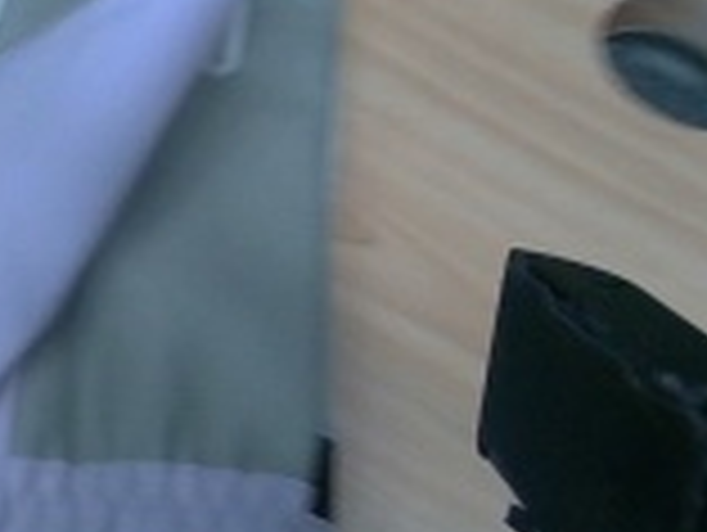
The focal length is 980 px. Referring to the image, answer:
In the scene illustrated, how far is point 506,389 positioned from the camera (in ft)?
0.332

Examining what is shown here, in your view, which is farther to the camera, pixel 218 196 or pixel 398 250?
pixel 398 250

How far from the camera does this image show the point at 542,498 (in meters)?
0.095

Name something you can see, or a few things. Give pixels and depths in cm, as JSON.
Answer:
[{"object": "work glove", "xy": [132, 326], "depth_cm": 18.8}]

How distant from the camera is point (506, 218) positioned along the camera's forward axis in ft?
0.828

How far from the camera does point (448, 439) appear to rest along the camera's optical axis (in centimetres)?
22.0

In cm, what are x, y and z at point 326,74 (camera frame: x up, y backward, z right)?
(4.6, -23.9, -0.7)

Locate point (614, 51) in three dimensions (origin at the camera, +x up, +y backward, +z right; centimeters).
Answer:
(6.1, -30.3, 7.1)

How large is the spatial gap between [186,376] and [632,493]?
4.63 inches

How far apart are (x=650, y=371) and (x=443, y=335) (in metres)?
0.150

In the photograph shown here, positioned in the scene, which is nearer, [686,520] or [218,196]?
[686,520]

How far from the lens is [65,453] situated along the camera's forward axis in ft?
0.561

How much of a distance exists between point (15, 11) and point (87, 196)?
0.224ft

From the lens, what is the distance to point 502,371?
4.01 inches

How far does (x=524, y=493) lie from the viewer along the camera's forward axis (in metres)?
0.099

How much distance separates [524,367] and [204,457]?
98 mm

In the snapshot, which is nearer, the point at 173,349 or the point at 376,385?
the point at 173,349

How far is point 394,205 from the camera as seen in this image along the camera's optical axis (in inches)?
9.74
